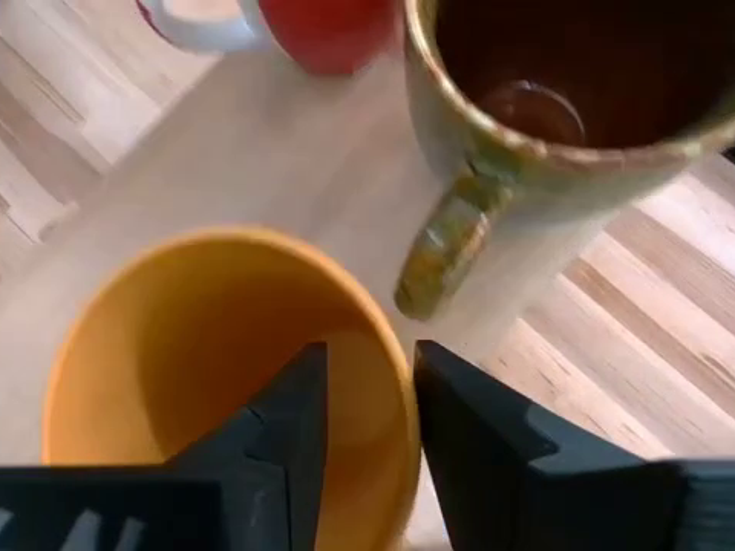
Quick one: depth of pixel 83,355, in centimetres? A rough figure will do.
10 cm
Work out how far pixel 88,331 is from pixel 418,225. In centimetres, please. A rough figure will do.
16 cm
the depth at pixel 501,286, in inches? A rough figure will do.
9 in
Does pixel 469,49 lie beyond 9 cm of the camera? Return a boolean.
true
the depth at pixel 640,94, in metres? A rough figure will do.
0.19 m
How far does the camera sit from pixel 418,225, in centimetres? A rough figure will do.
23 cm
